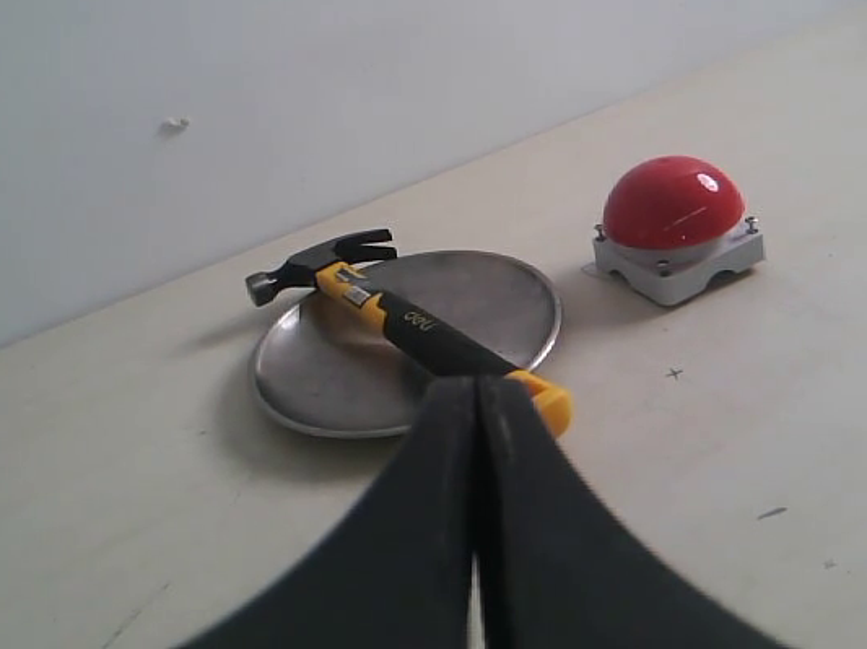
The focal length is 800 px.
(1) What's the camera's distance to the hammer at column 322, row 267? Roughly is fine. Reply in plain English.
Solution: Relative to the camera, the hammer at column 322, row 267 sits at a depth of 0.58 m.
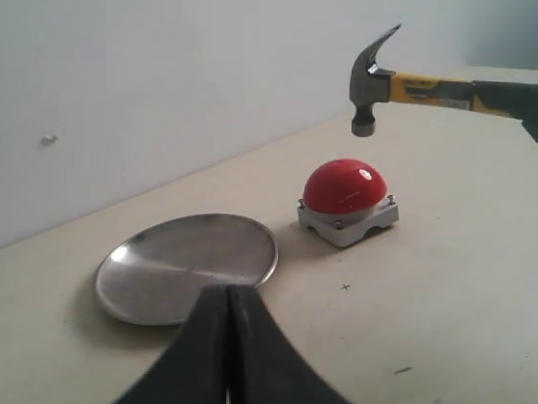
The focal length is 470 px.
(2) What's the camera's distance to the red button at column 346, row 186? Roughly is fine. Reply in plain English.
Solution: Relative to the camera, the red button at column 346, row 186 sits at a depth of 0.50 m.
